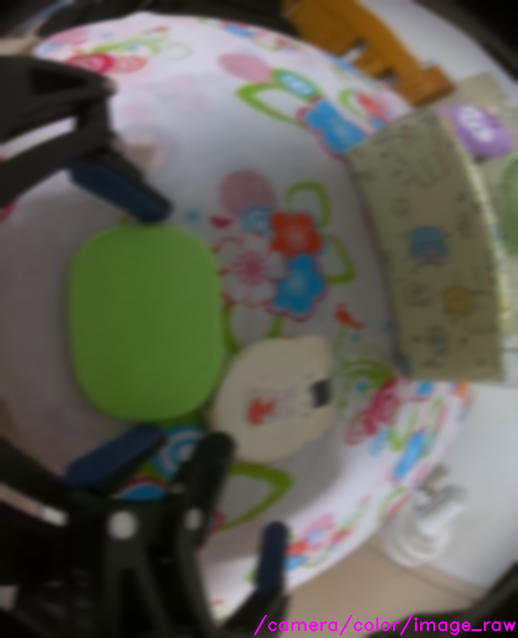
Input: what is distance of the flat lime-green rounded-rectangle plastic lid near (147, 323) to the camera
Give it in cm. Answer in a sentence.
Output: That's 10.3 cm.
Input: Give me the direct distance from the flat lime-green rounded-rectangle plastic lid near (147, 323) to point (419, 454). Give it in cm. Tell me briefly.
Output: 36.2 cm
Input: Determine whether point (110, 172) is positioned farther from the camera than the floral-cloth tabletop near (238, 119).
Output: Nope
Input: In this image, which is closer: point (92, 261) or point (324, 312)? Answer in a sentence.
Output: That's point (92, 261).
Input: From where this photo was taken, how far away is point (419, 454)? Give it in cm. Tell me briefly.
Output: Somewhere near 23.0 cm.
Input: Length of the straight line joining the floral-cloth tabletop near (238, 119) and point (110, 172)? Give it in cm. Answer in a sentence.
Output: It's about 11.6 cm.
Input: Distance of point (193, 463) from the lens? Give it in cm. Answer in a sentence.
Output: It's about 8.0 cm away.
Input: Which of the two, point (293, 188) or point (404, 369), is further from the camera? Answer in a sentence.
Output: My answer is point (404, 369).
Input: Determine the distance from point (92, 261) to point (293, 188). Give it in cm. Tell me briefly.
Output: Around 12.7 cm, point to point.
